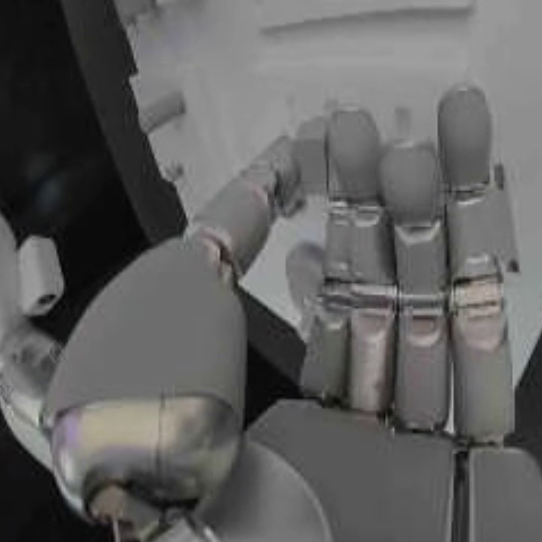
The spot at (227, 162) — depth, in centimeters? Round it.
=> 23 centimeters.
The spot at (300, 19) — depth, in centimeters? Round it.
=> 12 centimeters.
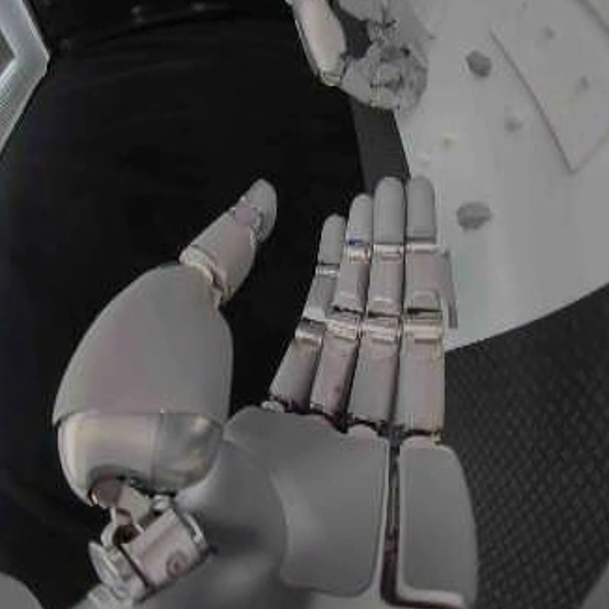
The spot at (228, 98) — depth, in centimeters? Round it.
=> 83 centimeters.
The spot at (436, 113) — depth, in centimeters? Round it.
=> 19 centimeters.
